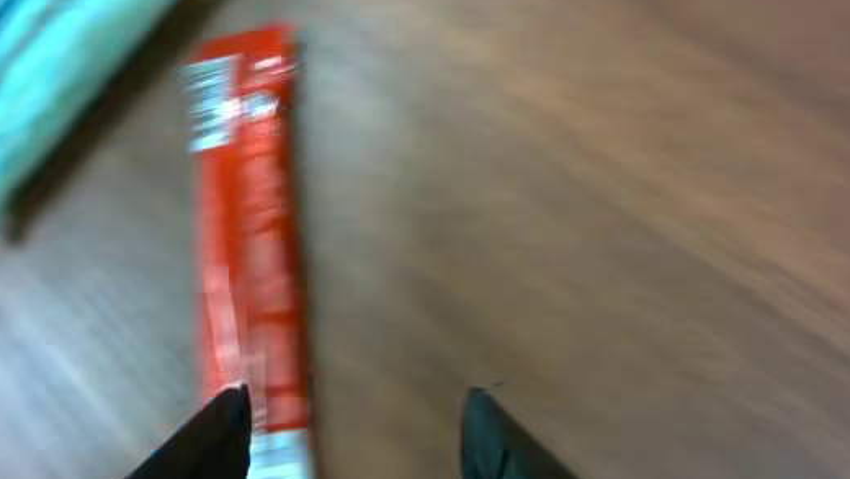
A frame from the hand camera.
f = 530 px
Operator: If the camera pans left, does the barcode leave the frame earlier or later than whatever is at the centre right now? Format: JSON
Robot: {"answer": "later"}
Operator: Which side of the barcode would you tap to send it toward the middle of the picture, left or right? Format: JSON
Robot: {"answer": "left"}
